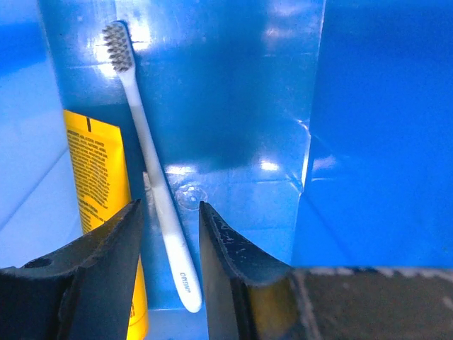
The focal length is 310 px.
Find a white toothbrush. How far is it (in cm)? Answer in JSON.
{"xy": [115, 32], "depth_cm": 14.0}
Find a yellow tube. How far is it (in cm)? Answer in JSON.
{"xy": [94, 138], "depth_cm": 14.8}
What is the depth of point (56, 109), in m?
0.150
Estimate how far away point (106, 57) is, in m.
0.146
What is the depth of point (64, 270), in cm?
6.7
